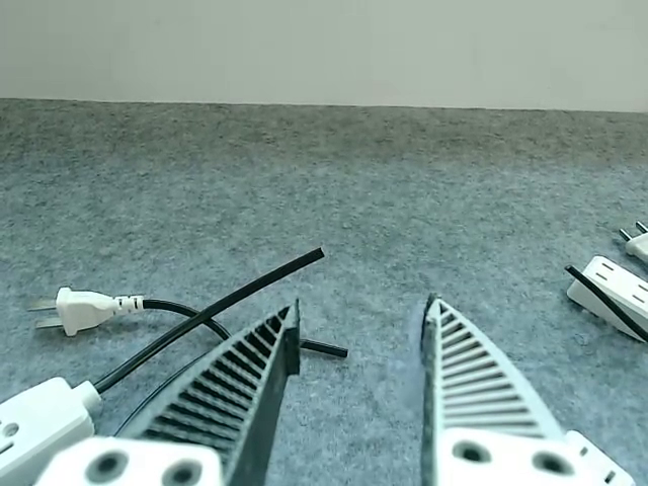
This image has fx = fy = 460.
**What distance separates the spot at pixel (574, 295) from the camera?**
About 282mm.

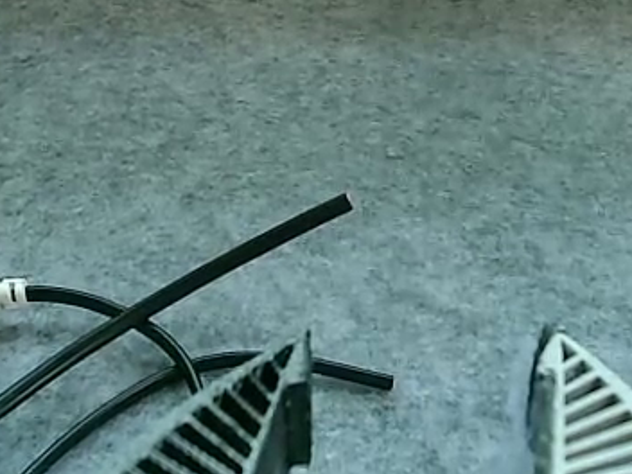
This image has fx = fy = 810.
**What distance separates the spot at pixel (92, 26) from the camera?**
About 366mm.

